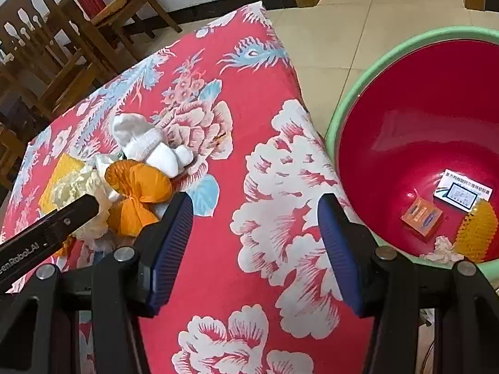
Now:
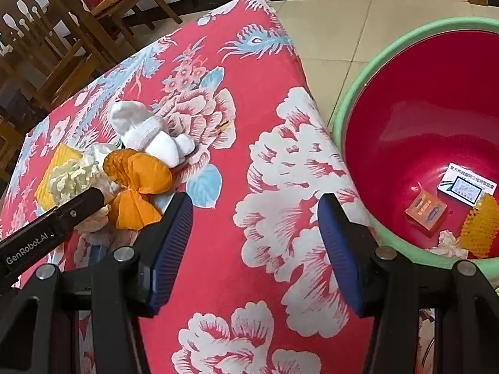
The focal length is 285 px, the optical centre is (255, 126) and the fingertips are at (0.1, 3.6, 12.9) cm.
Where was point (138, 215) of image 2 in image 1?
[139, 222]
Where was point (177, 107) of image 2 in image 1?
[176, 118]
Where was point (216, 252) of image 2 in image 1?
[214, 257]
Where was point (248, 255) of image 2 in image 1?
[244, 261]
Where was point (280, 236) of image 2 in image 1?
[274, 243]
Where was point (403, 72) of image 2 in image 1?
[397, 81]
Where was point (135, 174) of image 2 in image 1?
[137, 184]
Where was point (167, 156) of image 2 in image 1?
[167, 166]
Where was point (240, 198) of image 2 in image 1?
[237, 206]
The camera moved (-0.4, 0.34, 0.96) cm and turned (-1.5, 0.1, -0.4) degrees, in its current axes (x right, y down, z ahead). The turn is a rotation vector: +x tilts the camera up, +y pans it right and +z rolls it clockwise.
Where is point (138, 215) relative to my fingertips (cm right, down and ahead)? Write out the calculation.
Match in image 1: (139, 222)
Lens distortion: too large to triangulate
Depth by eye ≈ 20.7 cm
Right of the camera ≈ -9.4 cm
Down from the camera ≈ 7.1 cm
Offset = (right, down, depth) - fingertips = (-9.4, 7.1, 20.7) - (0.1, 3.6, 12.9) = (-9.5, 3.5, 7.8) cm
Would closing now pinch that exact spot? no
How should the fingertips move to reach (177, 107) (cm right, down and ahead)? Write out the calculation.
Match in image 1: (176, 118)
Lens distortion: small
Corrected for the turn = (176, 118) rotated by (1.5, -0.1, 0.4) degrees = (175, 110)
Disparity in y = 110 - 107 = 3 px, too small to triangulate
Depth by eye ≈ 29.8 cm
Right of the camera ≈ -8.4 cm
Down from the camera ≈ -2.1 cm
Offset = (right, down, depth) - fingertips = (-8.4, -2.1, 29.8) - (0.1, 3.6, 12.9) = (-8.5, -5.7, 16.9) cm
Would closing now pinch that exact spot? no
